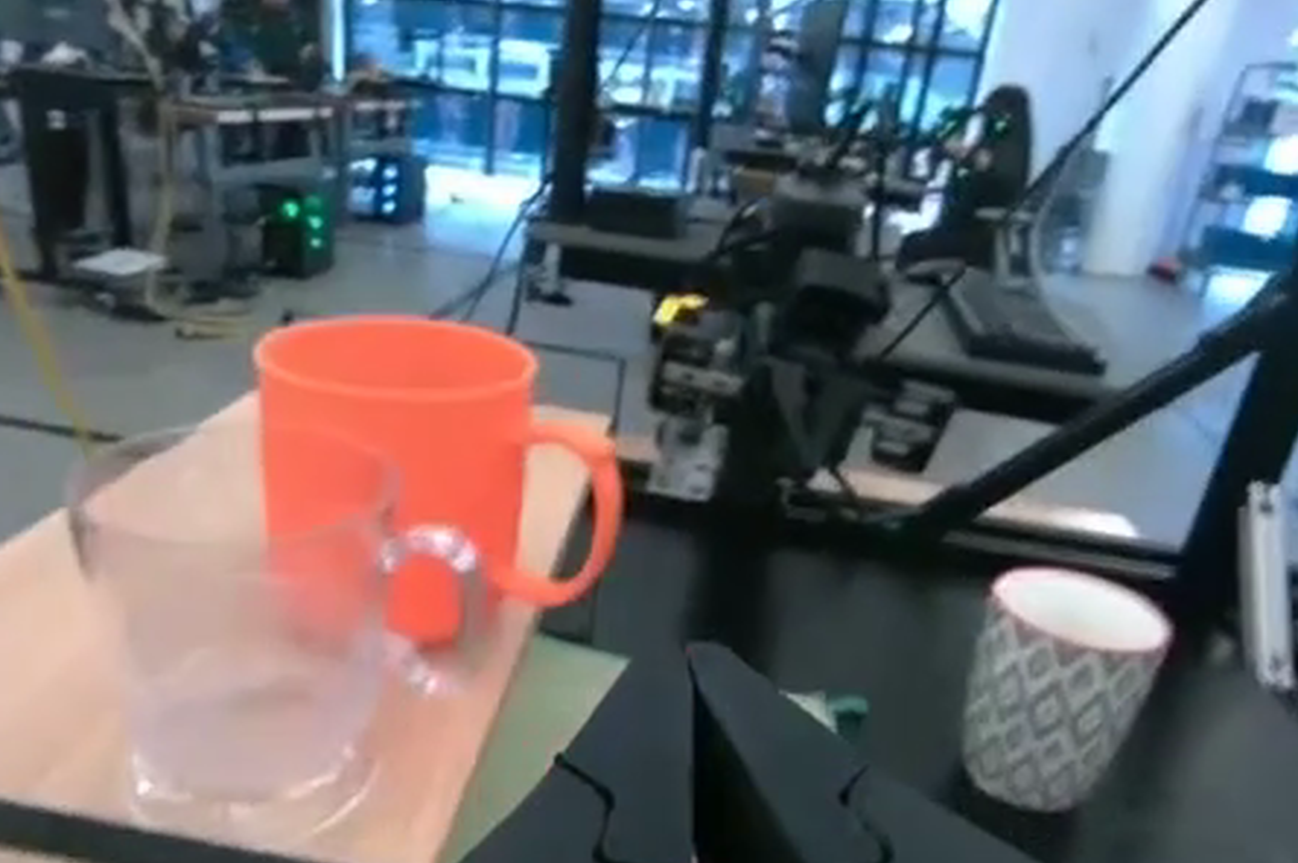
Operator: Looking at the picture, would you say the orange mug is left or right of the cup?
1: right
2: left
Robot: 2
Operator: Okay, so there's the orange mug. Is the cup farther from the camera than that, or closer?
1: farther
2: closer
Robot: 1
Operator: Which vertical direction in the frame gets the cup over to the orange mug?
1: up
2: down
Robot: 1
